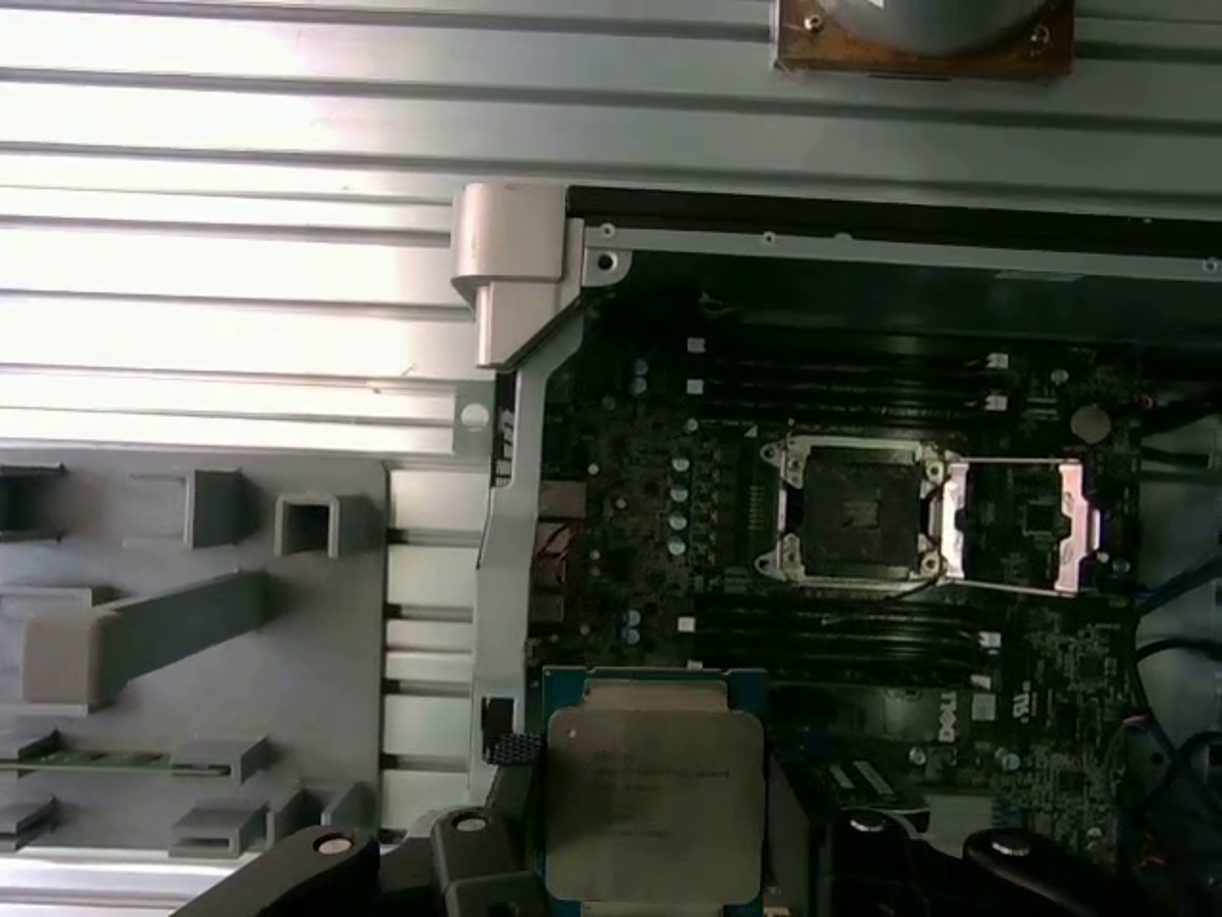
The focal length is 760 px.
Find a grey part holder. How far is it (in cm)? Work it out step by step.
Position in the image: (214, 501)
Edges: (186, 474), (186, 547)
Span in the image = 547 - 474 = 73 px
True span: about 3.4 cm
Distance = focal length * true span / span in the image = 760 * 3.4 / 73 = 35.4 cm
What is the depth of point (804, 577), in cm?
37.9
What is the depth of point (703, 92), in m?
0.41
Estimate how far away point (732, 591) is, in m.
0.38
